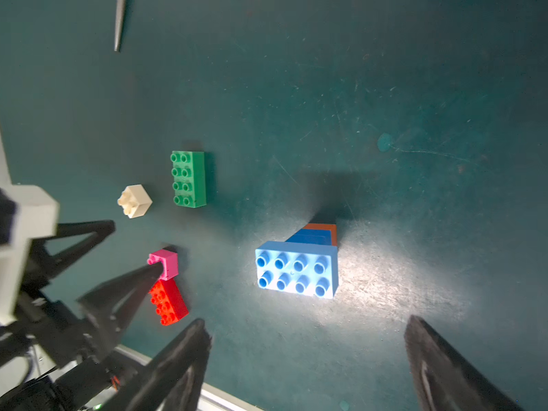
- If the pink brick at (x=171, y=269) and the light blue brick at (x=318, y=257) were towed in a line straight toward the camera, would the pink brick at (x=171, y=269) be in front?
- No.
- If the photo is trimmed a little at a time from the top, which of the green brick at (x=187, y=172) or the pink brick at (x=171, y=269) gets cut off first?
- The green brick.
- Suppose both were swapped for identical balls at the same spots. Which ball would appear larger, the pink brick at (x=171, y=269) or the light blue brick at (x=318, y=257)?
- The light blue brick.
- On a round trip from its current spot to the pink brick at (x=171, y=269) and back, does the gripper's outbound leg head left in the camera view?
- Yes.
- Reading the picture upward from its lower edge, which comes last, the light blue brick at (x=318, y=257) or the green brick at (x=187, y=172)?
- The green brick.
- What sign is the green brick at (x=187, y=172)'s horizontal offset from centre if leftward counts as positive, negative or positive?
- Positive.
